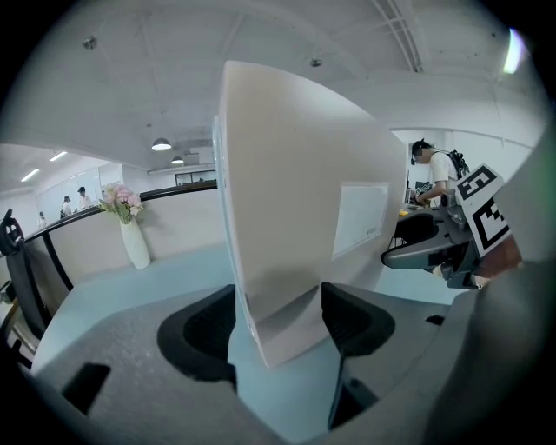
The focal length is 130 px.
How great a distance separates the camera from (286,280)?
72mm

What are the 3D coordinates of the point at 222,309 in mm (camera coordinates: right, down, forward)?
(-32, 53, 65)

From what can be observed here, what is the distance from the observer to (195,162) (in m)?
5.380

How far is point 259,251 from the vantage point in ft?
0.199

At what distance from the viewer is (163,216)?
0.408 m

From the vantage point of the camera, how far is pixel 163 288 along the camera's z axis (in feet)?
0.930

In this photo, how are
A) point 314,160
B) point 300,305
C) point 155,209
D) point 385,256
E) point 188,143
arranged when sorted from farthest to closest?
point 188,143 > point 155,209 > point 385,256 > point 300,305 > point 314,160

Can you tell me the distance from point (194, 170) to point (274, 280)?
24.932 ft

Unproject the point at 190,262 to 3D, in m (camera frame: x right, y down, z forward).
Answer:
(-0.318, 0.155, 0.414)

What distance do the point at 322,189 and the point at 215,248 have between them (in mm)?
554

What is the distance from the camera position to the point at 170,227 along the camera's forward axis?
43.1 cm

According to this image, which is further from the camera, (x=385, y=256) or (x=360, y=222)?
(x=385, y=256)

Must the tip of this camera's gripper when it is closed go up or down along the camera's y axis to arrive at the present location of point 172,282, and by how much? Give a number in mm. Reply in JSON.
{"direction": "down", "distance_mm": 134}

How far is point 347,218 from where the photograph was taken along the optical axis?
8.6cm

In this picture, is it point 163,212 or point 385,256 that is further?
point 163,212

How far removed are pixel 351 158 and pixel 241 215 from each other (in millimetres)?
78

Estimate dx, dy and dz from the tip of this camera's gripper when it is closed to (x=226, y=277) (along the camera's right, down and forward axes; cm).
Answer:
(-15.9, 11.4, 24.1)

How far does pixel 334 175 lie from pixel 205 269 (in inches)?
17.86

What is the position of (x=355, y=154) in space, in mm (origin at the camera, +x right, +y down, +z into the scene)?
(53, -45, 76)

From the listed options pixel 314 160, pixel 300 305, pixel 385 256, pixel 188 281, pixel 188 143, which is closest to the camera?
pixel 314 160

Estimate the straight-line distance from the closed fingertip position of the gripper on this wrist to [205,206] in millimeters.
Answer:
500

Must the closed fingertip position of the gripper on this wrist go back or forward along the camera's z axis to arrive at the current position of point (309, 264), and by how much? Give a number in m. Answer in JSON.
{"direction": "back", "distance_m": 0.032}

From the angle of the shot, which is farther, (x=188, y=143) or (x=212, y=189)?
(x=188, y=143)

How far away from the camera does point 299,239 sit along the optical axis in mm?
69

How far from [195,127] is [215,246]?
17.647ft

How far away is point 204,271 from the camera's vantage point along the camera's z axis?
37.4 centimetres
